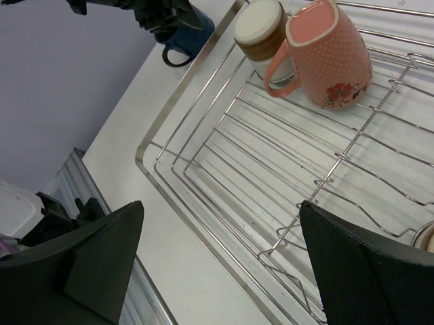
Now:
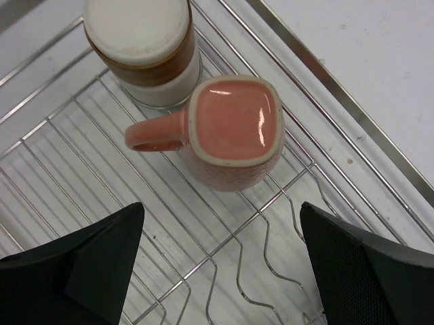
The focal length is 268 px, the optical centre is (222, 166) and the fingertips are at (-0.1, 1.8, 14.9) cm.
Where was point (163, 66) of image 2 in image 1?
[272, 37]
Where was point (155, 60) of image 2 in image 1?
[268, 33]
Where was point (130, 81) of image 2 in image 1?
[259, 57]
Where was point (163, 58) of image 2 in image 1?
[271, 30]
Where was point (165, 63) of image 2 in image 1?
[273, 33]
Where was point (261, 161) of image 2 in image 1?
[331, 30]
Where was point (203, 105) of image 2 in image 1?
[292, 25]
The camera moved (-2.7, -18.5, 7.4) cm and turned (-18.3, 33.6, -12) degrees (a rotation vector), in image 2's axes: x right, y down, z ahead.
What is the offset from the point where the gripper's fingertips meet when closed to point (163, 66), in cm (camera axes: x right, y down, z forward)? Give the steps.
In image 1: (272, 37)
Lens distortion: small
Corrected for the turn = (272, 37) rotated by (18.3, -33.6, 12) degrees = (146, -103)
Shift in y = -103 - 66 = -169 px
Pixels from centre = -103 - 166 = -269 px
Depth = (focal length * move down - pixels from centre * move ahead) / shift = (268 * (-18.5) - (-269) * 7.4) / (-169) = (-4958 - (-1990.6)) / (-169) = -2967.4 / (-169) = 17.6 cm
Right of the camera = (x - centre x) * depth / focal length = (163 - 222) * 17.6 / 268 = -3.9 cm
Down from the camera = (y - centre y) * depth / focal length = (66 - 166) * 17.6 / 268 = -6.6 cm
Offset = (right, down, depth) - fingertips = (-3.9, -6.6, 17.6) - (-0.1, 1.8, 14.9) = (-3.8, -8.4, 2.7) cm
Between the fingers? no
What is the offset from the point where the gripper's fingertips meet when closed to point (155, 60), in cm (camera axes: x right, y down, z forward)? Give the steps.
In image 1: (268, 33)
Lens distortion: small
Corrected for the turn = (268, 33) rotated by (18.3, -33.6, 12) degrees = (143, -112)
Shift in y = -112 - 60 = -172 px
Pixels from centre = -112 - 166 = -278 px
Depth = (focal length * move down - pixels from centre * move ahead) / shift = (268 * (-18.5) - (-278) * 7.4) / (-172) = (-4958 - (-2057.2)) / (-172) = -2900.8 / (-172) = 16.9 cm
Right of the camera = (x - centre x) * depth / focal length = (155 - 222) * 16.9 / 268 = -4.2 cm
Down from the camera = (y - centre y) * depth / focal length = (60 - 166) * 16.9 / 268 = -6.7 cm
Offset = (right, down, depth) - fingertips = (-4.2, -6.7, 16.9) - (-0.1, 1.8, 14.9) = (-4.1, -8.5, 2.0) cm
Between the fingers? no
